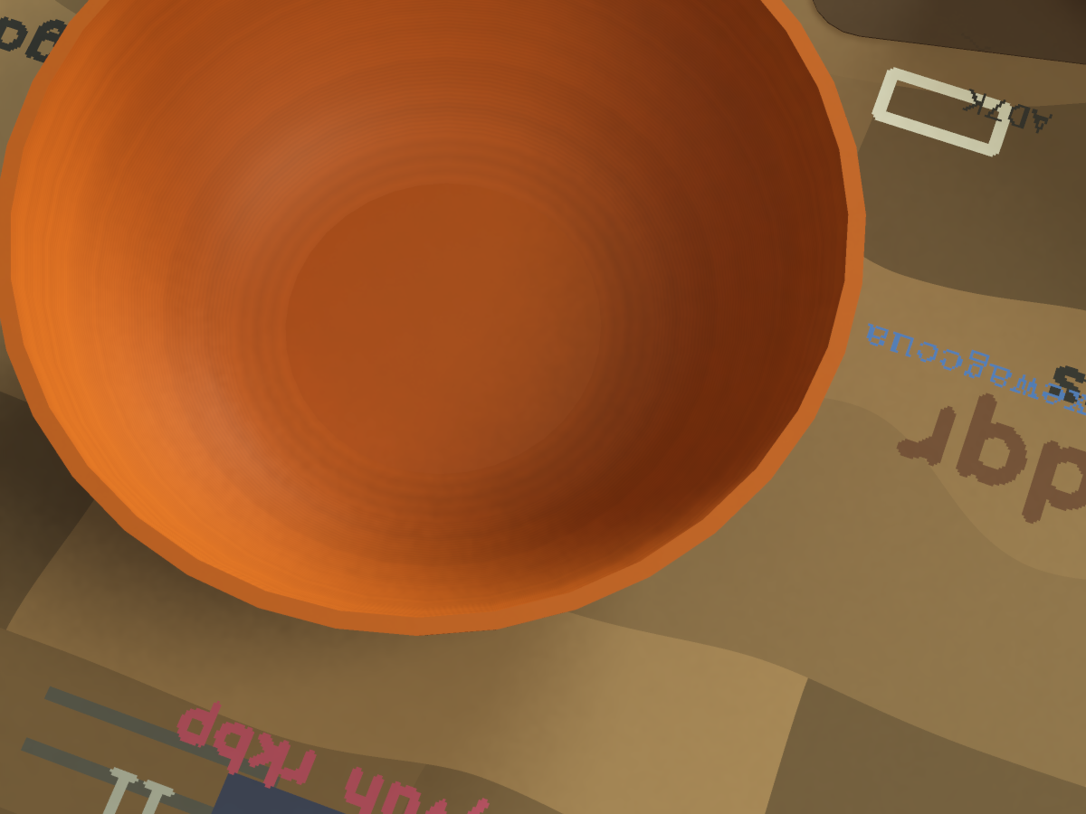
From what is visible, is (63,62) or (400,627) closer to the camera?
(400,627)

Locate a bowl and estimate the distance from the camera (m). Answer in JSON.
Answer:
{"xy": [428, 288], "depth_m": 0.451}

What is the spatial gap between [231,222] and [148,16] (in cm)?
4.3

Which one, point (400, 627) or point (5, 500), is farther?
point (5, 500)

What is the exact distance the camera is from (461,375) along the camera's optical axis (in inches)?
17.52

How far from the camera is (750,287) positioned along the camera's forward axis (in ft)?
1.416

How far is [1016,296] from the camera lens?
17.87 inches

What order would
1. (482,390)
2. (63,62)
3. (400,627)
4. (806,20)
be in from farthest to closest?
(806,20), (482,390), (63,62), (400,627)

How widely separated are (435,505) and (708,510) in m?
0.065

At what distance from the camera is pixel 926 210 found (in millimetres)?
461

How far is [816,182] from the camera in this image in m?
0.416

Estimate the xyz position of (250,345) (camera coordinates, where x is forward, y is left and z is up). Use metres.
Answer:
(0.446, 0.055, 0.012)

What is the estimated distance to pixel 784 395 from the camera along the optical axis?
405 mm

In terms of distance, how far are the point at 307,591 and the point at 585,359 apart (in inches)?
3.09

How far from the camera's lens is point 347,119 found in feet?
1.503

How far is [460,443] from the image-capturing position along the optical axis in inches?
17.32

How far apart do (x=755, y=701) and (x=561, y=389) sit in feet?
0.224

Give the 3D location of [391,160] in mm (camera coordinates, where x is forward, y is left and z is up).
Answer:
(460, 29, 48)
